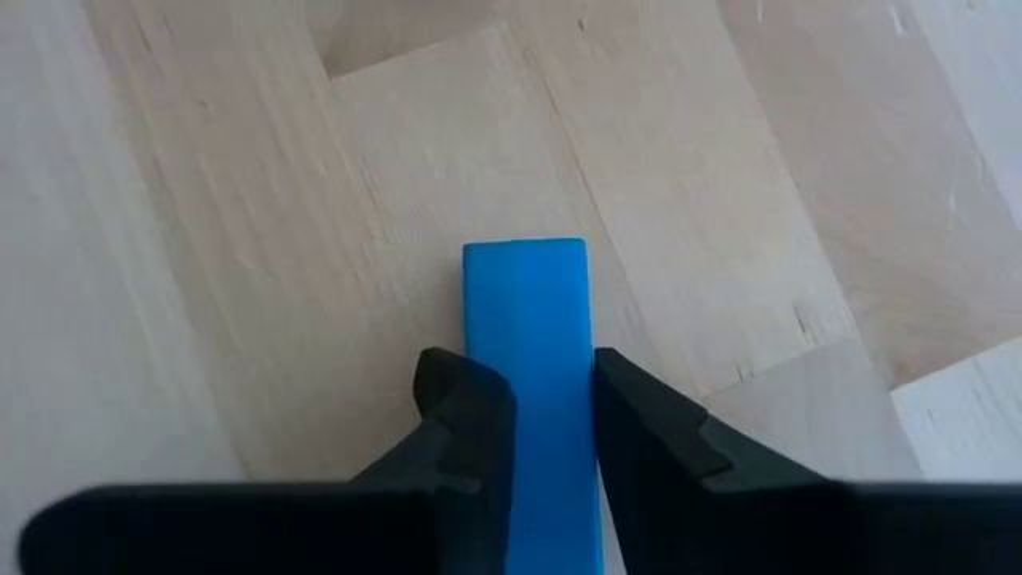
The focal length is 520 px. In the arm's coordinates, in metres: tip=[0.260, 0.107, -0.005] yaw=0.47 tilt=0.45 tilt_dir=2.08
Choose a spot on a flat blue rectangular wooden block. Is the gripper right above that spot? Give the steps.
Flat blue rectangular wooden block: at (530, 345)
Going straight down, the gripper lands at: (560, 372)
Gap right in the picture ≈ -0.006 m
Gap up in the picture ≈ 0.006 m
Picture right, in the arm's axes = (cos(yaw), sin(yaw)) = (cos(0.47), sin(0.47)) = (0.892, 0.453)
Picture up, in the arm's axes = (-sin(yaw), cos(yaw)) = (-0.453, 0.892)
Move = gap right * picture right + gap up * picture up = -0.006 * (0.892, 0.453) + 0.006 * (-0.453, 0.892) = (-0.008, 0.003) m
New position = tip + move = (0.260, 0.107) + (-0.008, 0.003) = (0.252, 0.110) m
Distance to move = sqrt((-0.008)^2 + 0.003^2) = 0.009 m
Lined up (within 0.02 m)? 0.009 < 0.02, so yes
